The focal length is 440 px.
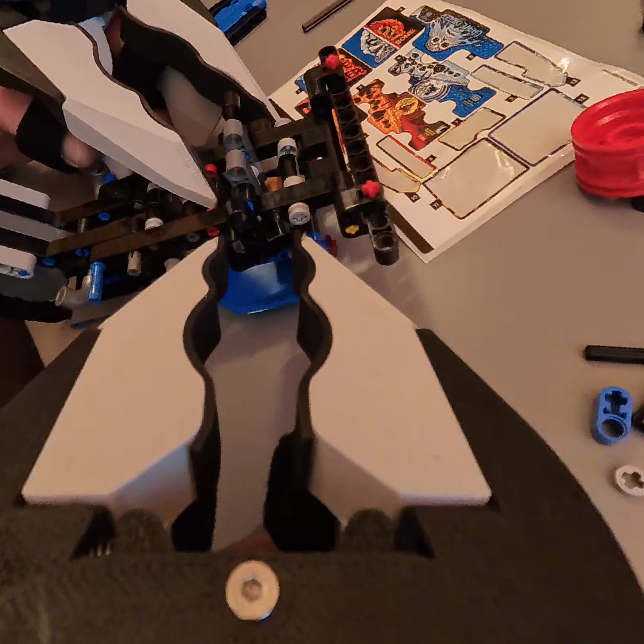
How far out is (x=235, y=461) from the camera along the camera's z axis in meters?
0.169

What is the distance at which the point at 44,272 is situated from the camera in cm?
16.7

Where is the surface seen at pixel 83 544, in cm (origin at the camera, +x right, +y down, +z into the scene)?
(-3.1, 2.8, 5.6)

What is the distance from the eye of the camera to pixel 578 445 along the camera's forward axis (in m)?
0.145

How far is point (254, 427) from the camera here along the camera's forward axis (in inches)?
6.78

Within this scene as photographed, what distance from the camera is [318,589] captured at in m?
0.053

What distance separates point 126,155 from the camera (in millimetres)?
150

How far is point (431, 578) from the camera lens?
0.183 ft

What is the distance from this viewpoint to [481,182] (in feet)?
0.609

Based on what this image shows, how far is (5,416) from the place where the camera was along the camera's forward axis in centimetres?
6.8

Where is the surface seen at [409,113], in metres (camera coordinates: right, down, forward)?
(0.040, -0.100, 0.211)

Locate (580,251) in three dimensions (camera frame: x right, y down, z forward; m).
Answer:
(0.086, -0.025, 0.165)
